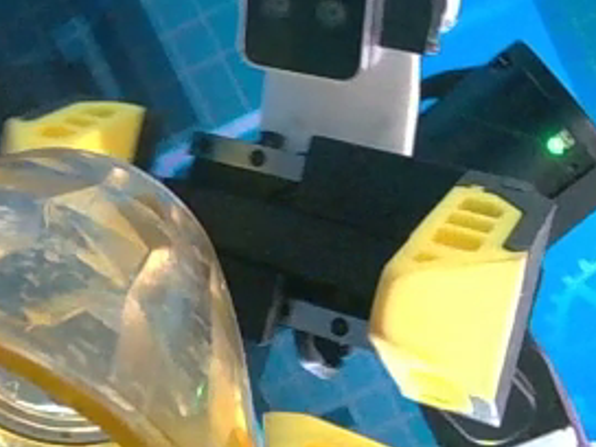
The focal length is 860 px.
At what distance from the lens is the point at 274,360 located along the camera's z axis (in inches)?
29.73

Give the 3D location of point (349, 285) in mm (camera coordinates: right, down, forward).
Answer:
(15, 18, 260)

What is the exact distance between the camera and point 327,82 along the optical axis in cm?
27.6

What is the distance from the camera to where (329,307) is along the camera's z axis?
273mm

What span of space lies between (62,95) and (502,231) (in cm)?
62.0

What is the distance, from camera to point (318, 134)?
28.5 centimetres

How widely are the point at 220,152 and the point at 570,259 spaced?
21.55 inches

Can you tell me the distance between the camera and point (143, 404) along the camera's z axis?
2.93 inches

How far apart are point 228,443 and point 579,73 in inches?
27.77

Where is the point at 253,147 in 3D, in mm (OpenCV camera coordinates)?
(-15, -25, 282)

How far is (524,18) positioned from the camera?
0.718 m

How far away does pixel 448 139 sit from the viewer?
0.323 meters

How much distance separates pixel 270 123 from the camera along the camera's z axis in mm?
290

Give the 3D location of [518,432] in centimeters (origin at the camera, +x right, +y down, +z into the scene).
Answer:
(9.1, 8.7, 37.2)

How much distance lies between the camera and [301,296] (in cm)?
27.5
